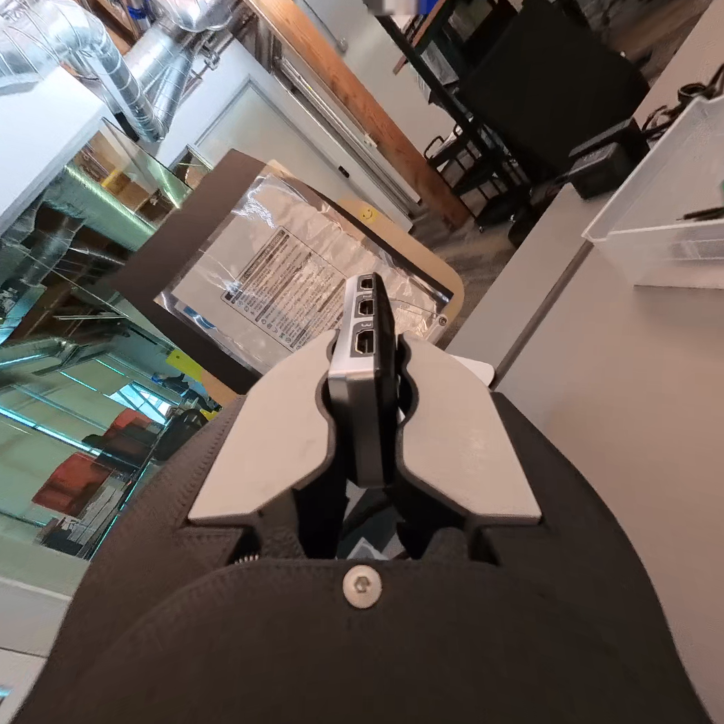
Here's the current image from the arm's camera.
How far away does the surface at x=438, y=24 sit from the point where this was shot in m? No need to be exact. 1.9 m
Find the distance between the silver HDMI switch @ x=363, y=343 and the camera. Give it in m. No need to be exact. 0.1 m
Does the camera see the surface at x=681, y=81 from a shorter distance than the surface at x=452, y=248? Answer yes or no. yes
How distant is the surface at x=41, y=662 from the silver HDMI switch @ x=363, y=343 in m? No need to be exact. 3.7 m
